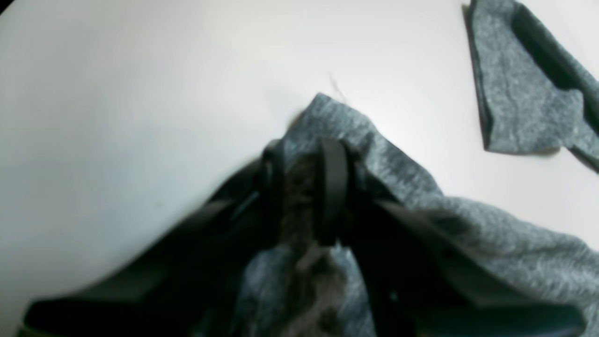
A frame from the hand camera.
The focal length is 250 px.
How far into the scene is point (582, 223), counting from the camera?

149 mm

Would you say the bare table located at (117, 93) lies more than 200 mm from where the camera is?

No

Is it the case that point (127, 160) lies farther from the camera than the shirt located at (514, 93)?

No

